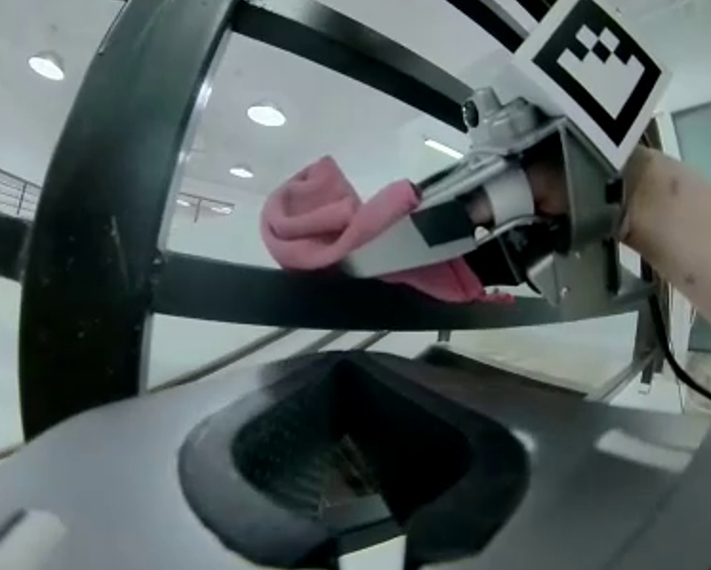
Along the viewing direction, how far away is the dark handrail located at x=197, y=290? A rough figure will do.
Answer:
In this image, the depth of the dark handrail located at x=197, y=290 is roughly 133 millimeters.
Give me the range from the camera to point x=382, y=264. A rough figure will do.
Answer:
Point x=382, y=264 is at a depth of 148 millimeters.
Could you estimate how far point x=565, y=378 is from the camera? A rough figure will do.
Answer:
Point x=565, y=378 sits 1258 millimeters from the camera.
Estimate how far the dark handrail located at x=197, y=290 lies from point x=509, y=315 in the physical scene. A rough figure will do.
Answer:
The dark handrail located at x=197, y=290 lies at a distance from point x=509, y=315 of about 255 millimeters.
Tell me whether point x=469, y=353 is closer to the camera than point x=509, y=315. (Y/N)
Answer:
N
